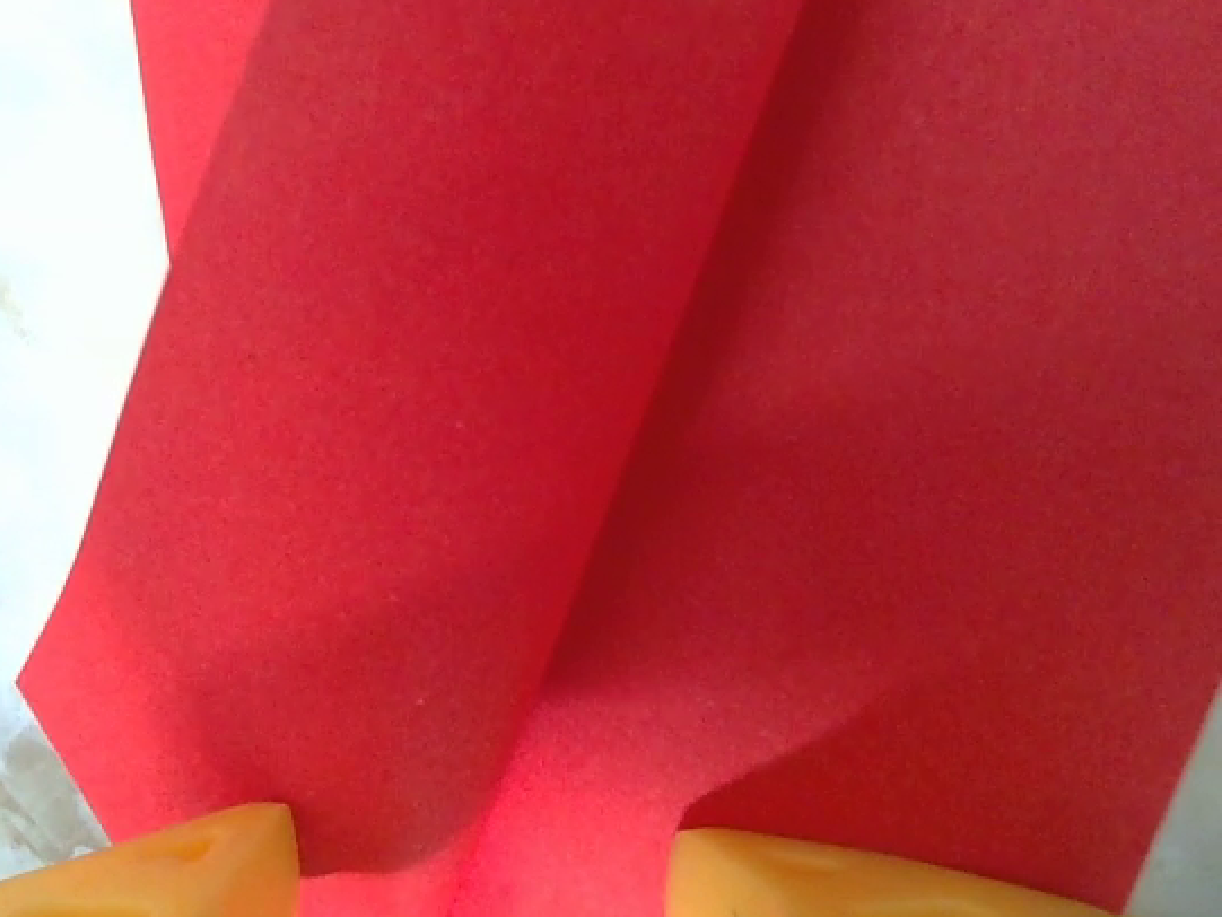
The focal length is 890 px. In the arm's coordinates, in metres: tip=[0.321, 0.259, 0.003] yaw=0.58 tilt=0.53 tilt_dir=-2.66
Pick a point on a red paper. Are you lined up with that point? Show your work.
Red paper: pixel (897, 606)
Where the gripper would land: (526, 818)
Gap right in the picture ≈ 0.032 m
Gap up in the picture ≈ 0.033 m
Picture right, in the arm's axes = (cos(yaw), sin(yaw)) = (cos(0.58), sin(0.58)) = (0.836, 0.548)
Picture up, in the arm's axes = (-sin(yaw), cos(yaw)) = (-0.548, 0.836)
Move = gap right × picture right + gap up × picture up = 0.032 × (0.836, 0.548) + 0.033 × (-0.548, 0.836) = (0.009, 0.045) m
Goal = tip + move = (0.321, 0.259) + (0.009, 0.045) = (0.330, 0.304) m
Distance to move = √(0.009² + 0.045²) = 0.046 m
Lined up (within 0.02 m)? 0.046 ≥ 0.02, so no
